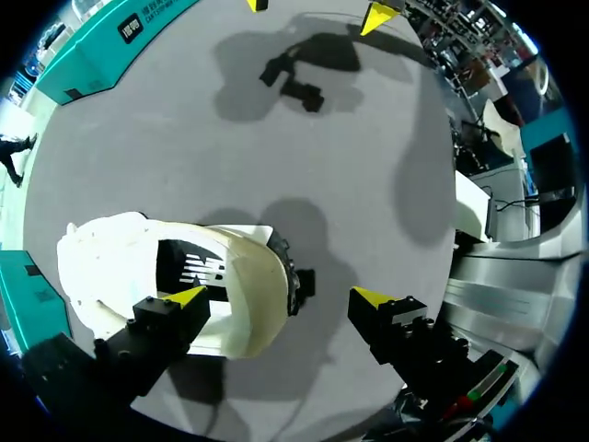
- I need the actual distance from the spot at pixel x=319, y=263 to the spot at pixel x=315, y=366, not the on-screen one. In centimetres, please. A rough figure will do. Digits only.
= 13
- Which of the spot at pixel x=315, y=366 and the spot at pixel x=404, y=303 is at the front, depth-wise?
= spot at pixel x=404, y=303
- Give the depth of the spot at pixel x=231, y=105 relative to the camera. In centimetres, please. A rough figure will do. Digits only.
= 20
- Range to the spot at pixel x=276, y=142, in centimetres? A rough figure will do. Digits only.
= 20
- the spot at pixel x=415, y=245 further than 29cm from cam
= No
